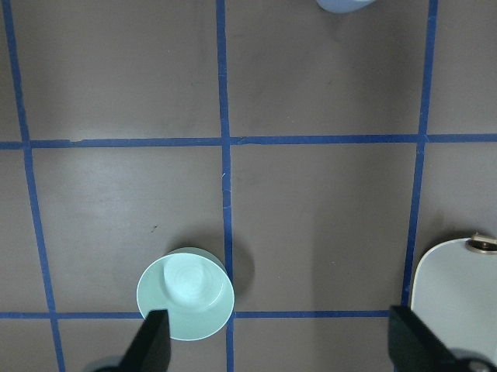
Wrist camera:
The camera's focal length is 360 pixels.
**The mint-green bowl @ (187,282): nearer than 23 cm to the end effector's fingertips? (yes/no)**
no

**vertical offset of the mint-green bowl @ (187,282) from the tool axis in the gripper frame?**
down: 10.7 cm

